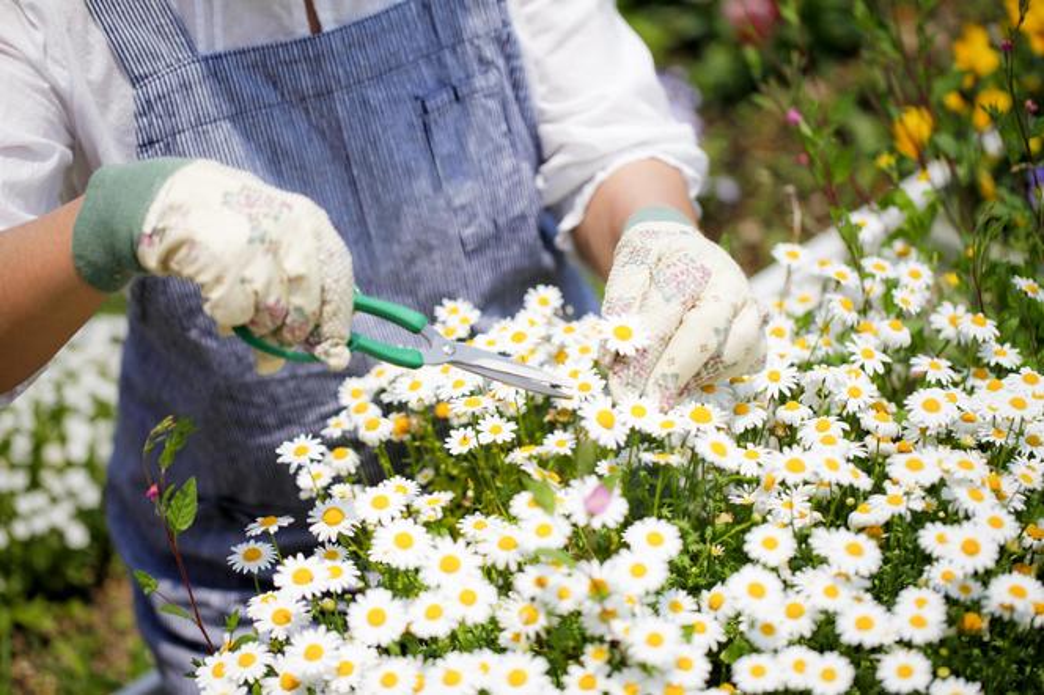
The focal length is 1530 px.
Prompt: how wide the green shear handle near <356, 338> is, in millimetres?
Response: ~36 millimetres

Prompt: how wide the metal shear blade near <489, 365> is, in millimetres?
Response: ~15 millimetres

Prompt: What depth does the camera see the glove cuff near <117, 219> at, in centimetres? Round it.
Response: ~86 centimetres

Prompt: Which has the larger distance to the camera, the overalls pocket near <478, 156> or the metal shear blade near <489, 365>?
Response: The overalls pocket

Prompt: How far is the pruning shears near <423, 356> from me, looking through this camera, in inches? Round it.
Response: ~35 inches

